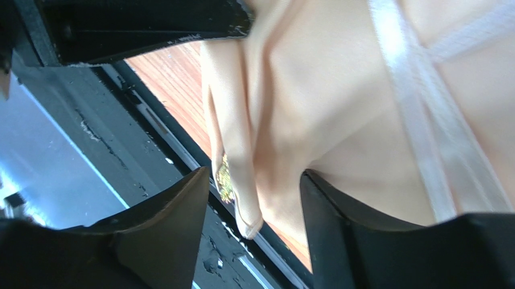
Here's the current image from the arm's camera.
Should the TCP slide left or right to align with the cloth at (x=304, y=112)? Answer: right
Estimate the camera's range to the cloth at (x=304, y=112). Answer: approx. 14.1 cm
